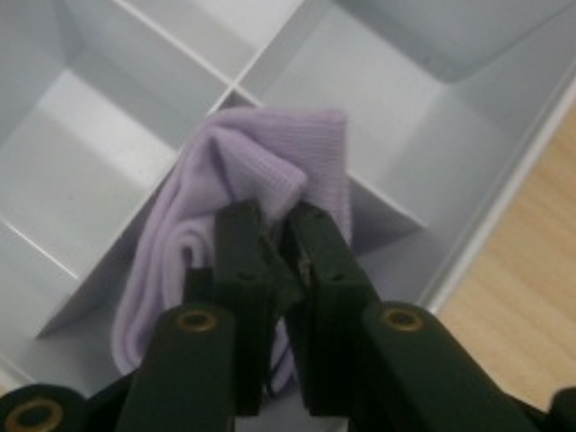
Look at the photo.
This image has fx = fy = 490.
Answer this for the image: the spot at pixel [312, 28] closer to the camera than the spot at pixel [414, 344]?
no
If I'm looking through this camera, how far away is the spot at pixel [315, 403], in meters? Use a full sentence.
The z-distance from the camera to the spot at pixel [315, 403] is 0.08 m.
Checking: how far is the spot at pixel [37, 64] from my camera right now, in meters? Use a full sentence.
The z-distance from the camera to the spot at pixel [37, 64] is 0.15 m.
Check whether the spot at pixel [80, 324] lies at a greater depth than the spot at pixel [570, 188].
no
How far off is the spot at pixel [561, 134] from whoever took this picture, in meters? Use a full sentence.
The distance between the camera and the spot at pixel [561, 134] comes out to 0.20 m.
